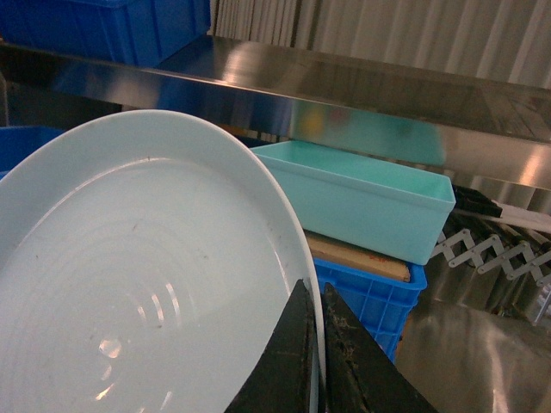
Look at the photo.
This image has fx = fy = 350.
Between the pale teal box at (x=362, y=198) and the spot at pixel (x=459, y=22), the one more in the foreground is the pale teal box at (x=362, y=198).
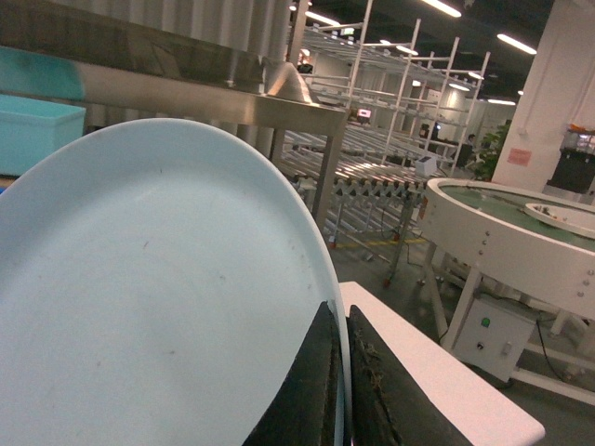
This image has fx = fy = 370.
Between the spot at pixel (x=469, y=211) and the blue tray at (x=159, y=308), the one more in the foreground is the blue tray at (x=159, y=308).
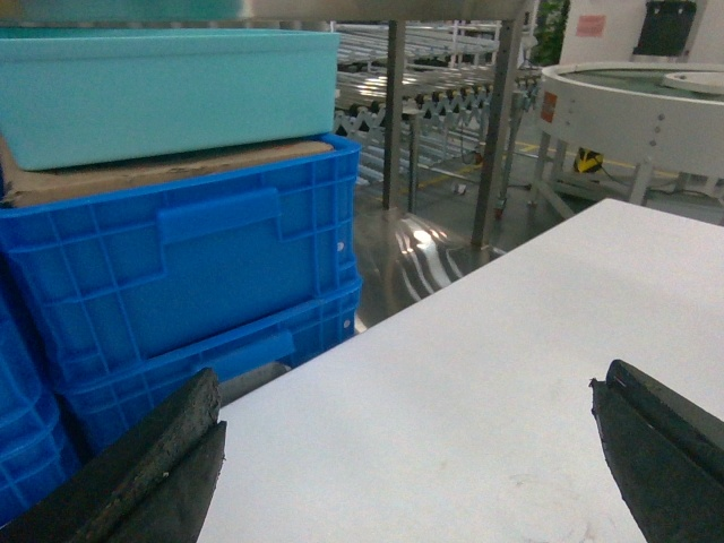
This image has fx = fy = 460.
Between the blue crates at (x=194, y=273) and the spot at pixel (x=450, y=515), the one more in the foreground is the spot at pixel (x=450, y=515).
